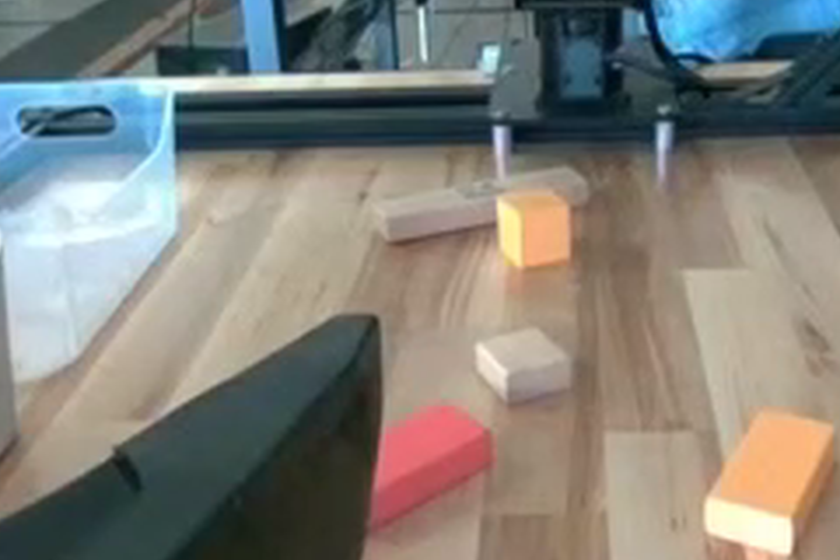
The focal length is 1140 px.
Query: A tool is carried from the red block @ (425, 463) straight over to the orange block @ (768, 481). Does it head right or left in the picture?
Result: right
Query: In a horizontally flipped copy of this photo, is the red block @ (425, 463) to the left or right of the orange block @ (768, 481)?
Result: right
